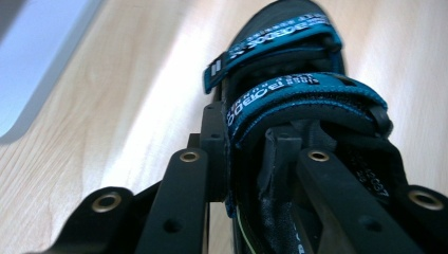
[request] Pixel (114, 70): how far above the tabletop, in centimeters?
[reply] Its height is 0.0 centimetres.
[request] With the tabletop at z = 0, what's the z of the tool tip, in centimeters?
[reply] The drop is 5.7 centimetres.
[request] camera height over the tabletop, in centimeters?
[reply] It's 15.9 centimetres up.
